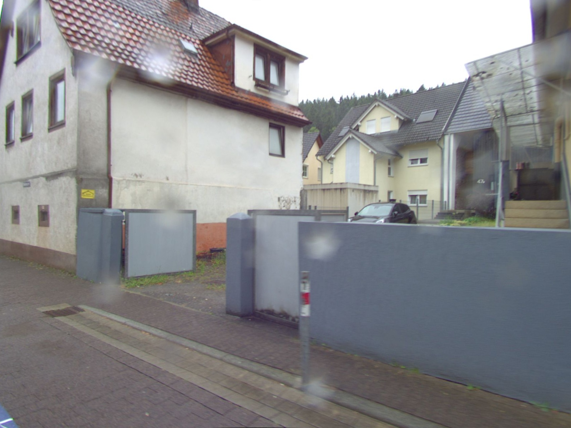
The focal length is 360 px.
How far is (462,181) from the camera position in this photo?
27.0 m

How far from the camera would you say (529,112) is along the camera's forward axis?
32.5 feet

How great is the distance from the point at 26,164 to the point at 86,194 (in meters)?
3.77

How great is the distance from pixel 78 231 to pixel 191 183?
3.36m

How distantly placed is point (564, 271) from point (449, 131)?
85.0 ft

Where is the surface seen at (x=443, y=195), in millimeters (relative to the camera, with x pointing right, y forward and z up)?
(11180, 26192, 1246)

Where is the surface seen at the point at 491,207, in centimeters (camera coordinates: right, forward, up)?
(1191, 2166, 36)

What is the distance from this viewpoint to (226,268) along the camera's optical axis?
380 inches

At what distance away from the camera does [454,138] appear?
26.0 m

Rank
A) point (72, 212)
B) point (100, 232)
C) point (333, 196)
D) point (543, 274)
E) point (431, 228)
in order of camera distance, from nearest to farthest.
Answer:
point (543, 274)
point (100, 232)
point (72, 212)
point (333, 196)
point (431, 228)

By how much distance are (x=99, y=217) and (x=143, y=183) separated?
6.34ft

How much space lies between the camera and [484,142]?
25074 mm

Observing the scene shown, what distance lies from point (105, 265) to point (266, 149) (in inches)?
278

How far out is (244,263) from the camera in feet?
33.1

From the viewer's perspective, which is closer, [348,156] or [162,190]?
[162,190]

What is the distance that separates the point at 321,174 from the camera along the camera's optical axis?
110 ft

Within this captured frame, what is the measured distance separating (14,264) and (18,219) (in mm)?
1481

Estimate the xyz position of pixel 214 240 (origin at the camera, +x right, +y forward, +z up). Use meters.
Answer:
(-2.21, 10.92, -0.80)

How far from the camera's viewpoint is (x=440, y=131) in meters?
26.3

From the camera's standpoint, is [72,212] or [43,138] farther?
[43,138]

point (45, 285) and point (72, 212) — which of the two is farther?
point (45, 285)

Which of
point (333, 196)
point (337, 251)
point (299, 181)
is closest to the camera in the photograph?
point (337, 251)

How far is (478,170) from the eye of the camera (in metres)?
25.2
